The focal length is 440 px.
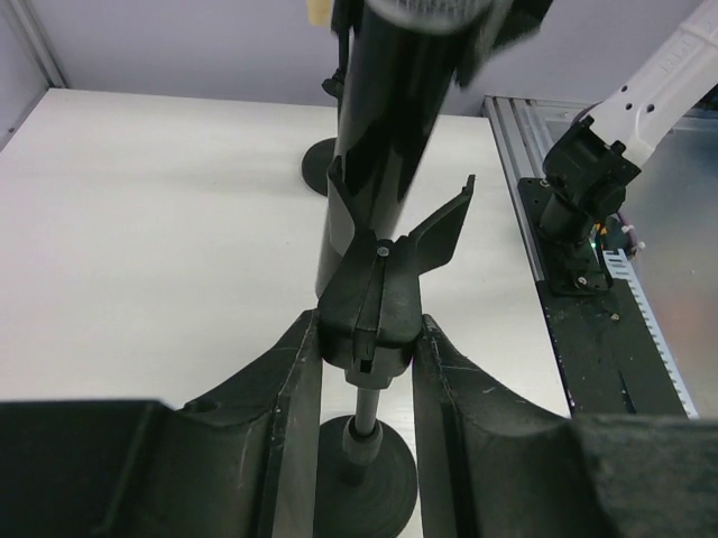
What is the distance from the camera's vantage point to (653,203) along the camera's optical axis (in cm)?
62.4

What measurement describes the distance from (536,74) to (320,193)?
0.44 m

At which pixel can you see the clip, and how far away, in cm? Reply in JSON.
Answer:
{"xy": [376, 297], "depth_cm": 13.2}

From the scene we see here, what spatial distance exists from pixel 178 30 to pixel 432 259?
0.69m

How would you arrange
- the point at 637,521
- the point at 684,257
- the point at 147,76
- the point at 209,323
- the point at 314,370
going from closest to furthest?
the point at 637,521 < the point at 314,370 < the point at 209,323 < the point at 684,257 < the point at 147,76

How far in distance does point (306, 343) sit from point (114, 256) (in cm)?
48.0

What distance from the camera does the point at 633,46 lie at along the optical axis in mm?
696

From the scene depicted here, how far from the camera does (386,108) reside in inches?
5.39

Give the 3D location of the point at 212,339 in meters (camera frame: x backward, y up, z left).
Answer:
(-0.450, -0.072, 0.157)

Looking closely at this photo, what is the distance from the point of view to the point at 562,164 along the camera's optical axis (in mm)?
474

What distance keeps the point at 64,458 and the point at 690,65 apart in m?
0.51

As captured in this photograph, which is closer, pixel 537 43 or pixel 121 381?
pixel 121 381

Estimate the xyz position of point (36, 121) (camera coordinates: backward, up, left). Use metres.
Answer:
(-0.634, 0.217, 0.481)

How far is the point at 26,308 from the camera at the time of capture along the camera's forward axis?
1.487 feet

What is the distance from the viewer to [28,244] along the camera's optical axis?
1.650 ft

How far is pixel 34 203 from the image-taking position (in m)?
0.54

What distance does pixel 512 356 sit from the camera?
46.4 cm

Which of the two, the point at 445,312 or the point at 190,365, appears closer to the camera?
the point at 190,365
